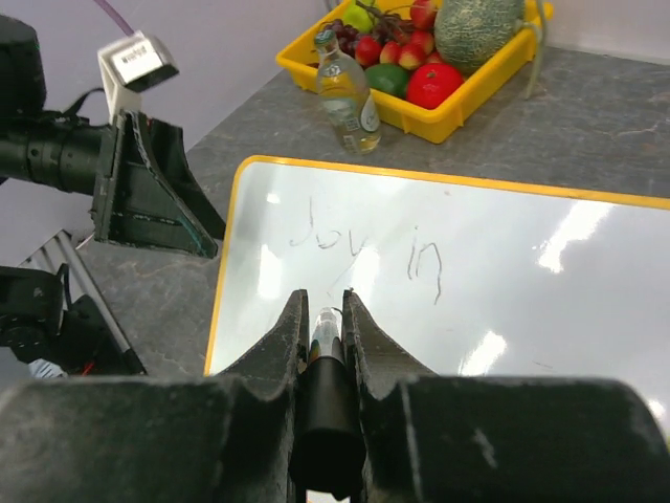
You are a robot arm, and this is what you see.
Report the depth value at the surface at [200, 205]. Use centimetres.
Approx. 40.7 centimetres
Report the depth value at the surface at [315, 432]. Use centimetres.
Approx. 7.2 centimetres
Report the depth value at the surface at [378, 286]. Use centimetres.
Approx. 30.5 centimetres
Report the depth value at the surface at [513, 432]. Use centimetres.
Approx. 3.2 centimetres
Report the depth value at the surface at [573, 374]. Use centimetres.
Approx. 24.2 centimetres
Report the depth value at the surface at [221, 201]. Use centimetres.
Approx. 64.3 centimetres
